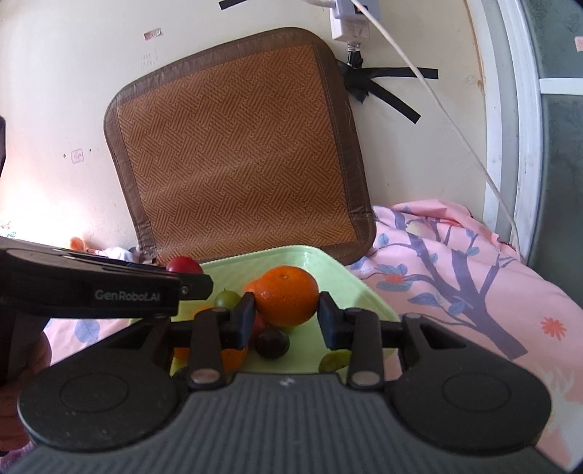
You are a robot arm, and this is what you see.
Is the orange @ x=286, y=293 under 6 cm across?
A. No B. Yes

B

Which way does the orange @ x=286, y=293 need to move relative to the camera to reach the pale green basket @ x=231, y=274, farther or closer?
A. farther B. closer

A

